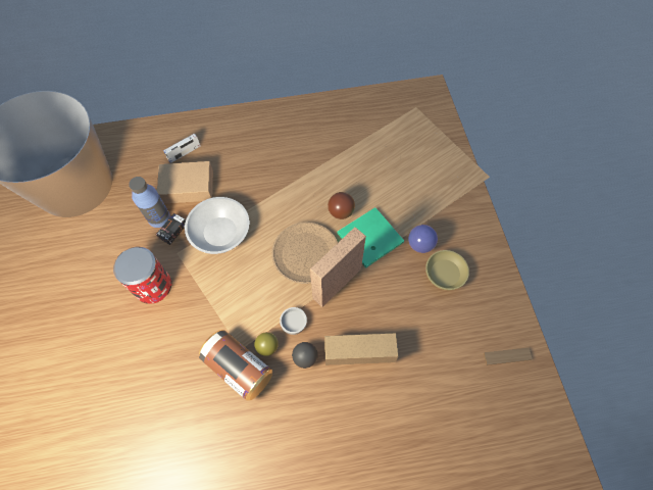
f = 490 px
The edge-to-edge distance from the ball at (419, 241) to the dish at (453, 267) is 7 mm.
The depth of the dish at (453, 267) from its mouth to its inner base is 16 mm.
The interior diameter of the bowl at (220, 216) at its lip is 121 mm.
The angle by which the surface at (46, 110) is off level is 82°.
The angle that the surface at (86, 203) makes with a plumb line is 9°.
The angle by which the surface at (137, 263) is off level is 0°.
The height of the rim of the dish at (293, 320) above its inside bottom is 13 mm.
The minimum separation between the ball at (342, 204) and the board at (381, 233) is 12 mm.
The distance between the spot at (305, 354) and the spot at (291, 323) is 87 mm.
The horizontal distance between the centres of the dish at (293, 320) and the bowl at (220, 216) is 250 mm.
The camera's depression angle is 64°.
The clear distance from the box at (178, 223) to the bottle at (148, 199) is 8 mm.
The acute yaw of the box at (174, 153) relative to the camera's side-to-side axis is 37°.
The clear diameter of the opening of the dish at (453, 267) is 79 mm.
